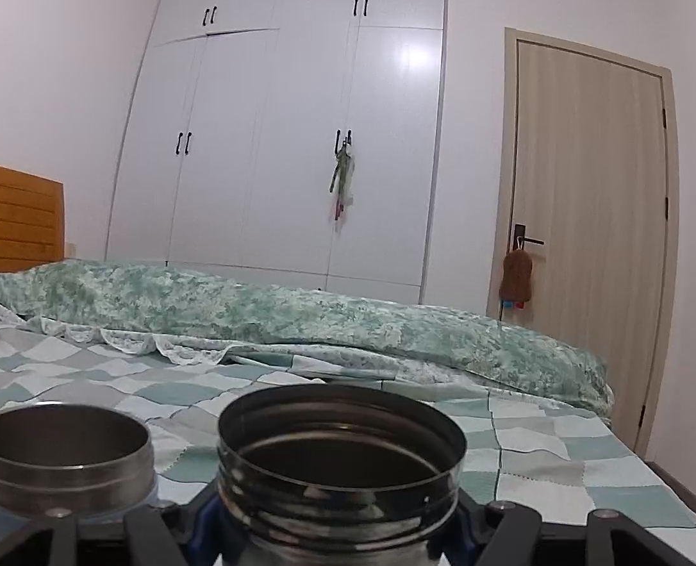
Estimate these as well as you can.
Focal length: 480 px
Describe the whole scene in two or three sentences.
Two open metal containers are in the foreground, and the one in the middle is between the gripper's dark jaws. Behind them is a bed with a green and white checked sheet and a rolled or folded green patterned cover. White cupboards stand at the back, and a closed light wood door on the right has a brown item hanging from its handle.
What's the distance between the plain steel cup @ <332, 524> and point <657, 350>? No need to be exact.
Around 235 cm
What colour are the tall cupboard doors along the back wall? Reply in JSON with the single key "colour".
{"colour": "white"}
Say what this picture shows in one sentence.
A gripper holds a shiny metal container in a bedroom, with another metal container to its left and a bed behind them.
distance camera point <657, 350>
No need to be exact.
Around 190 cm
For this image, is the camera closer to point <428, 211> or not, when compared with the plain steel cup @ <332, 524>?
No
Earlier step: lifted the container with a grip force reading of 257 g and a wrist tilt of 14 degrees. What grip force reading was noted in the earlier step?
257 g
